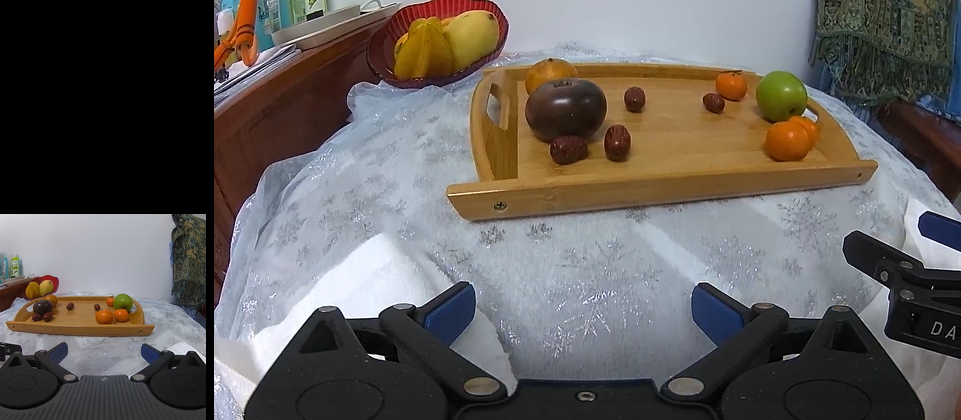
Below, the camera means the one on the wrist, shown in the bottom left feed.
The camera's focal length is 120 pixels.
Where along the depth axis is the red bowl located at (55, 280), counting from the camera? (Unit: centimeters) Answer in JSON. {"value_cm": 60.9}
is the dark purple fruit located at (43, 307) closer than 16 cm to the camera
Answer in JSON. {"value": false}
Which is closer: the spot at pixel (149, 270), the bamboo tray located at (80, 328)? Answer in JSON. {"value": "bamboo tray located at (80, 328)"}
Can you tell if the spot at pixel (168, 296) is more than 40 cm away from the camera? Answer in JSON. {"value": true}
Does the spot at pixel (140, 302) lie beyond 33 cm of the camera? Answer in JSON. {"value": true}
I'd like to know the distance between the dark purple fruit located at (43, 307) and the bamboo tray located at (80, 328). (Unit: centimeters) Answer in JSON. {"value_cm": 14.5}
